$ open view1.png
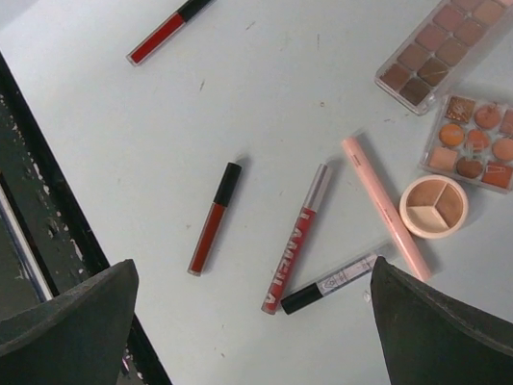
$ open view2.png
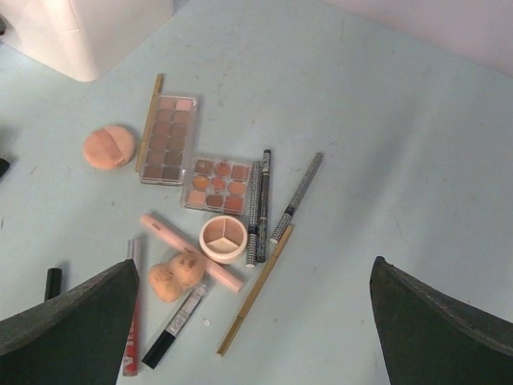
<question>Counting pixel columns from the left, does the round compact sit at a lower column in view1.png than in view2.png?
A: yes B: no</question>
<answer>B: no</answer>
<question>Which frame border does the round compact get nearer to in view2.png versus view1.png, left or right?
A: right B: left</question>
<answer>B: left</answer>
